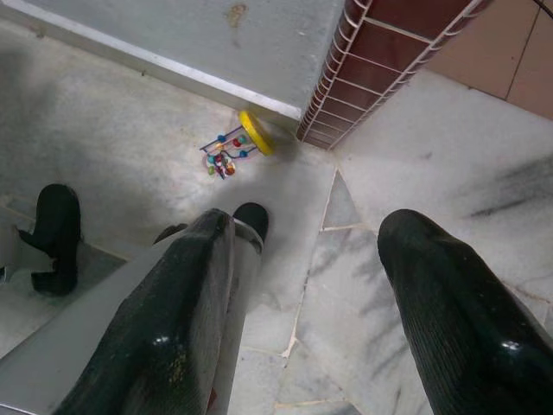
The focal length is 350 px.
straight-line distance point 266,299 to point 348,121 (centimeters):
38
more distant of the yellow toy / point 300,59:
yellow toy
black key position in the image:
Not found.
